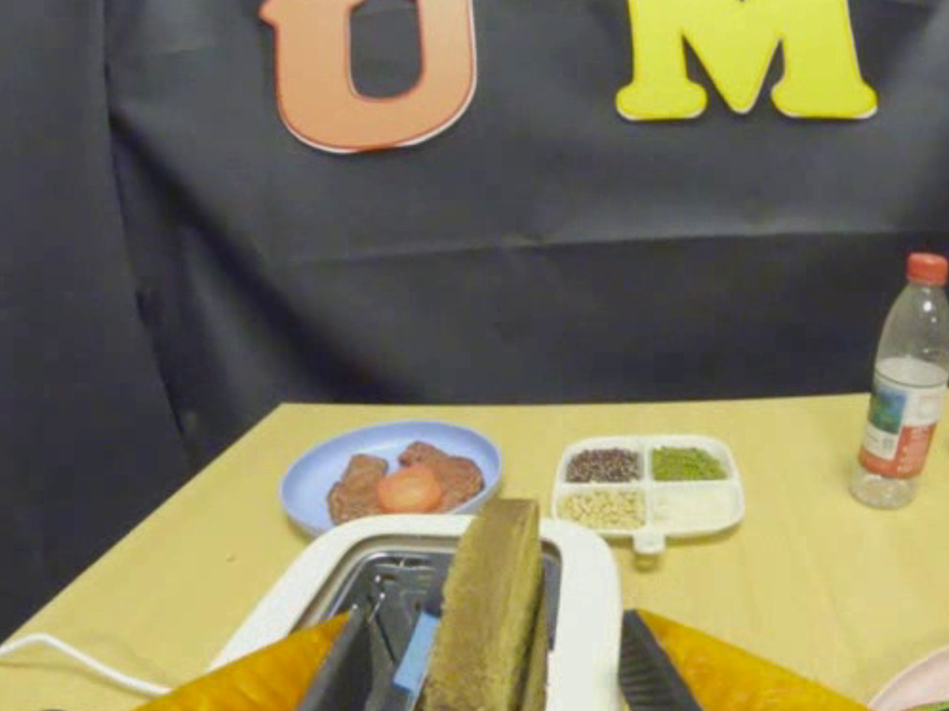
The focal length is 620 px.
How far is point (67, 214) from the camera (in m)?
0.64
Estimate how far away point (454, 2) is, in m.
0.69
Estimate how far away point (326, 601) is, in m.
0.18
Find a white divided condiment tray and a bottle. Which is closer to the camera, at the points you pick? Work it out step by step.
White divided condiment tray: at (683, 506), depth: about 46.3 cm
Bottle: at (921, 334), depth: about 38.6 cm
Compare the depths: 38.6 < 46.3
Closer to the camera: bottle
